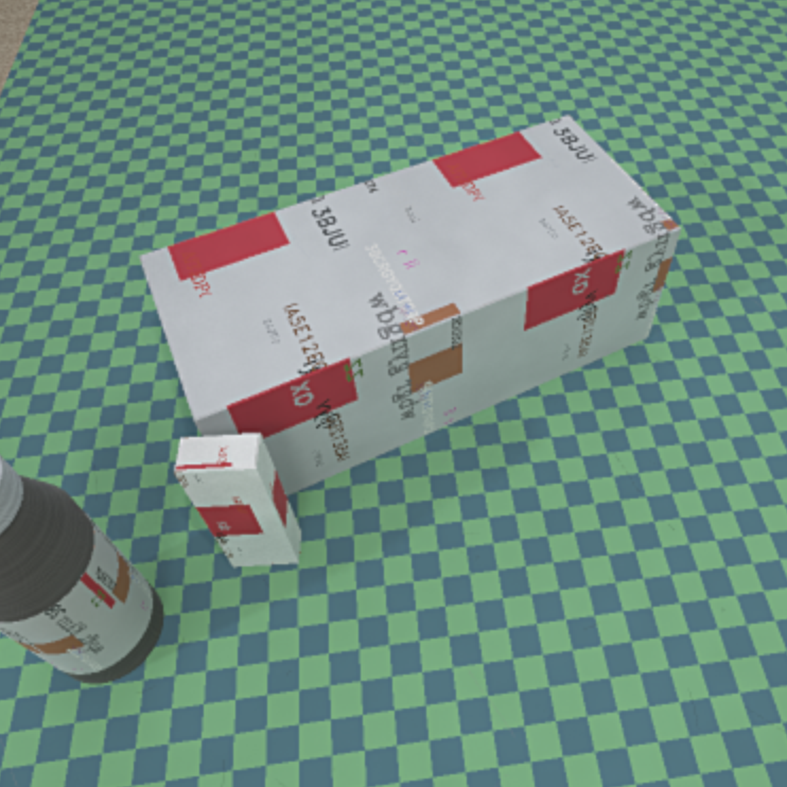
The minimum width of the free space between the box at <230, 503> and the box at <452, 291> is 0.01 meters.
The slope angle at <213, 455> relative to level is 0°.
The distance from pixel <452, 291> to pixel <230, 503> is 0.12 meters.
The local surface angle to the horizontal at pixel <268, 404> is 89°.
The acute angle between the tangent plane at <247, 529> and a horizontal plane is 90°.
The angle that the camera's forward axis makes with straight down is 34°.
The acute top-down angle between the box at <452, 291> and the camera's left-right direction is 24°.
